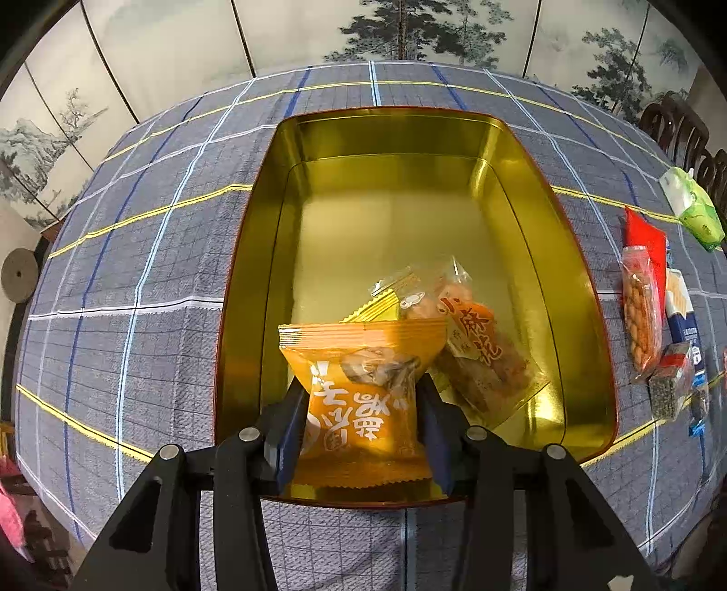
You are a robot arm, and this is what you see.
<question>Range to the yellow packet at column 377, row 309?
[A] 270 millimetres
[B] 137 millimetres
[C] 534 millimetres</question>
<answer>B</answer>
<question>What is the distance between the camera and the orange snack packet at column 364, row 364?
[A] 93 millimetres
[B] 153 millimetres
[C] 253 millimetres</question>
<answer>A</answer>
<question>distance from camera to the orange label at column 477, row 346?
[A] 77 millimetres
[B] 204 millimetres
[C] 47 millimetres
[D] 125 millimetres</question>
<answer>D</answer>
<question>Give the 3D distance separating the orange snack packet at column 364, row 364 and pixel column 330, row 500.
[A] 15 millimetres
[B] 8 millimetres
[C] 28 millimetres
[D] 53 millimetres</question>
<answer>D</answer>
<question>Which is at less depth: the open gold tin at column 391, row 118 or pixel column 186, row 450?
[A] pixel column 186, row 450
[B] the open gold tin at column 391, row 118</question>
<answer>A</answer>
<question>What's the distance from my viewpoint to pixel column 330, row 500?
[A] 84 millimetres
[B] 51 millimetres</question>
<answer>A</answer>
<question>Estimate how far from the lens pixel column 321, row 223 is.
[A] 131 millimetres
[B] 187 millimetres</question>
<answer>B</answer>
